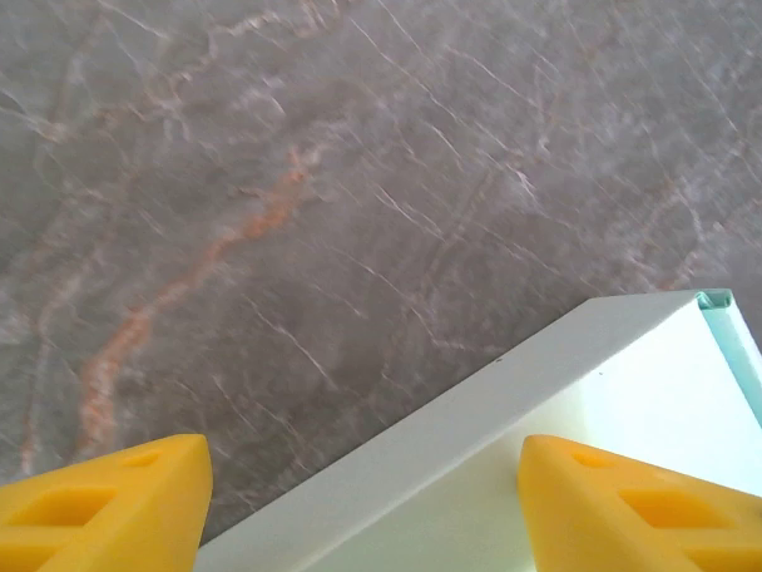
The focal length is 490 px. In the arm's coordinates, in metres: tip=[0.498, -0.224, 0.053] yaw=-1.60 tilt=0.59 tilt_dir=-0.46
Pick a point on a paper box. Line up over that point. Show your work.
Paper box: pixel (614, 386)
Where the gripper would land: (328, 419)
Offset right in the picture ≈ 0.053 m
Offset up in the picture ≈ 0.011 m
Picture right, in the arm's axes = (cos(yaw), sin(yaw)) = (cos(-1.60), sin(-1.60)) = (-0.029, -1.000)
Picture up, in the arm's axes = (-sin(yaw), cos(yaw)) = (1.000, -0.029)
Move = offset right · picture right + offset up · picture up = 0.053 · (-0.029, -1.000) + 0.011 · (1.000, -0.029) = (0.009, -0.053) m
New position = tip + move = (0.498, -0.224) + (0.009, -0.053) = (0.507, -0.277) m
Distance to move = √(0.009² + (-0.053)²) = 0.054 m
Already lined up (within 0.02 m)? 0.054 ≥ 0.02, so no
